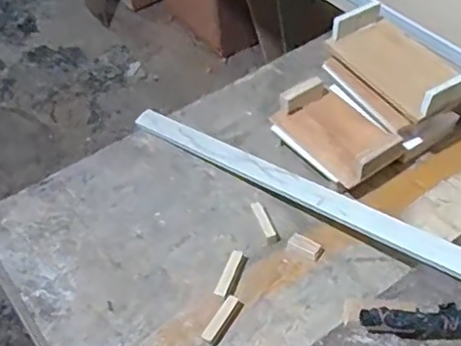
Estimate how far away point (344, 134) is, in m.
0.75
